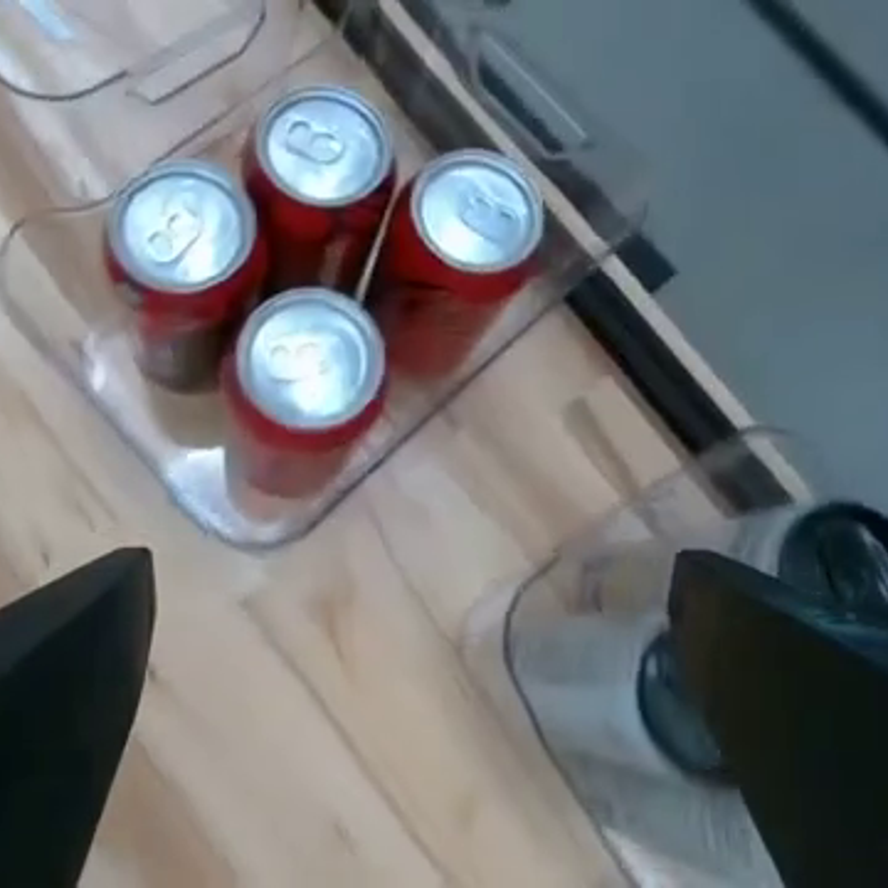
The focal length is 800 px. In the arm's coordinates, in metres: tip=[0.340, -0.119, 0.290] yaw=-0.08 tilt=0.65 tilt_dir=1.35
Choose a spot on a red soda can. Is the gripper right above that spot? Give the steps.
Red soda can: pixel (316, 156)
Where the gripper would land: (301, 652)
Gap right in the picture ≈ -0.004 m
Gap up in the picture ≈ 0.180 m
Picture right, in the arm's axes = (cos(yaw), sin(yaw)) = (cos(-0.08), sin(-0.08)) = (0.997, -0.080)
Picture up, in the arm's axes = (-sin(yaw), cos(yaw)) = (0.080, 0.997)
Move = gap right × picture right + gap up × picture up = -0.004 × (0.997, -0.080) + 0.180 × (0.080, 0.997) = (0.010, 0.180) m
Target = tip + move = (0.340, -0.119) + (0.010, 0.180) = (0.350, 0.061) m
Length of the move = √(0.010² + 0.180²) = 0.180 m
Lined up (within 0.02 m)? 0.180 ≥ 0.02, so no
